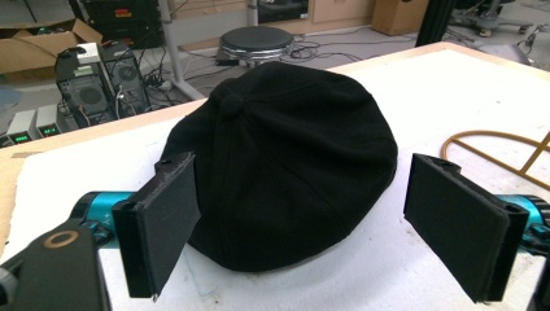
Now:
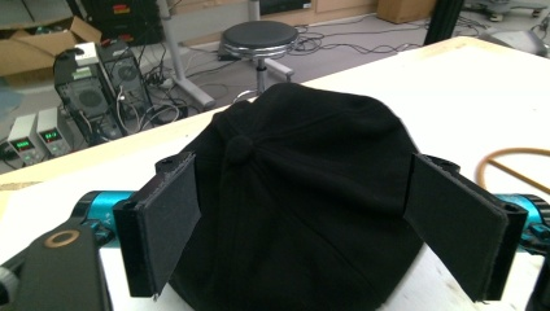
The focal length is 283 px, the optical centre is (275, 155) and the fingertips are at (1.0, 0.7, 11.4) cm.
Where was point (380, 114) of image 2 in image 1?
[354, 89]
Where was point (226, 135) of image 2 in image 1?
[220, 96]
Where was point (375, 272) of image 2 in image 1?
[340, 202]
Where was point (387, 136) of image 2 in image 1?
[359, 107]
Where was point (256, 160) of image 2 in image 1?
[245, 115]
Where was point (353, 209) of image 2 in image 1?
[325, 157]
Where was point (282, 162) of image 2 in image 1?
[266, 117]
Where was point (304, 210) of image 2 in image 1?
[283, 156]
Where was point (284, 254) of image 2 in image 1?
[266, 189]
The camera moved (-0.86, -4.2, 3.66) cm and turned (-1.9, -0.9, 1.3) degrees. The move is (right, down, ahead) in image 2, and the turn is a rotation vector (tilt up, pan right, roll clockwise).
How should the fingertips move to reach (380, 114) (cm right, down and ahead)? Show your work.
Same point in image 1: (354, 89)
Lens distortion: small
Without the rotation = (354, 89) rotated by (1.9, 0.9, -1.3) degrees = (358, 77)
Parallax in y = 77 - 114 = -37 px
Pixels from centre = 77 - 155 = -78 px
Depth = (focal length * move down - pixels from centre * move ahead) / parallax = (283 * (-4.2) - (-78) * 3.66) / (-37) = (-1188.6 - (-285.48)) / (-37) = -903.12 / (-37) = 24.4 cm
Right of the camera = (x - centre x) * depth / focal length = (380 - 275) * 24.4 / 283 = 9.1 cm
Down from the camera = (y - centre y) * depth / focal length = (114 - 155) * 24.4 / 283 = -3.5 cm
From the fingertips = (right, down, depth) - fingertips = (9.1, -3.5, 24.4) - (1.0, 0.7, 11.4) = (8.1, -4.2, 13.0) cm
If I closed now, would that point be between the fingertips? no
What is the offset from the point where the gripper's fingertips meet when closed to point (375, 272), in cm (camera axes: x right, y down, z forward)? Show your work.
Same point in image 1: (340, 202)
Lens distortion: small
Without the rotation = (340, 202) rotated by (1.9, 0.9, -1.3) degrees = (345, 191)
Parallax in y = 191 - 272 = -81 px
Pixels from centre = 191 - 155 = 36 px
Depth = (focal length * move down - pixels from centre * move ahead) / parallax = (283 * (-4.2) - 36 * 3.66) / (-81) = (-1188.6 - 131.76) / (-81) = -1320.36 / (-81) = 16.3 cm
Right of the camera = (x - centre x) * depth / focal length = (375 - 275) * 16.3 / 283 = 5.8 cm
Down from the camera = (y - centre y) * depth / focal length = (272 - 155) * 16.3 / 283 = 6.7 cm
From the fingertips = (right, down, depth) - fingertips = (5.8, 6.7, 16.3) - (1.0, 0.7, 11.4) = (4.8, 6.0, 4.9) cm
If I closed now, would that point be between the fingertips? no
